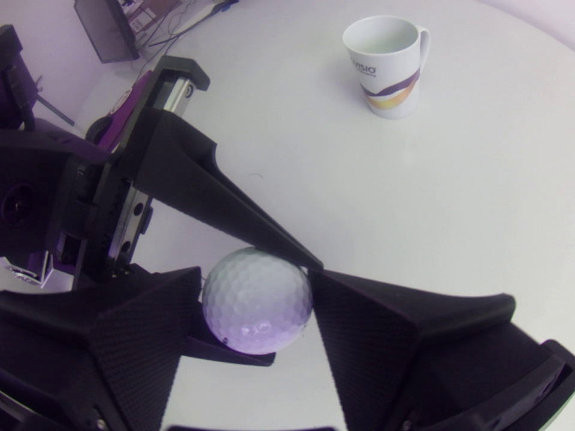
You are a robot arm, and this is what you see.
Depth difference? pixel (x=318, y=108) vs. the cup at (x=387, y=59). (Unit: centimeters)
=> 13.6 centimetres
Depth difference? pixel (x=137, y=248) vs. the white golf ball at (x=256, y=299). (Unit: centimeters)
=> 27.8 centimetres
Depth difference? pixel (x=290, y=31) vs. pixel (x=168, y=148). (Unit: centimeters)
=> 36.8 centimetres
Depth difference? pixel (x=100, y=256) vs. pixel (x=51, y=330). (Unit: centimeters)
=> 6.2 centimetres
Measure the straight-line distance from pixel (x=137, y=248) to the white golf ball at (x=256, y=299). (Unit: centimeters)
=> 35.4 centimetres
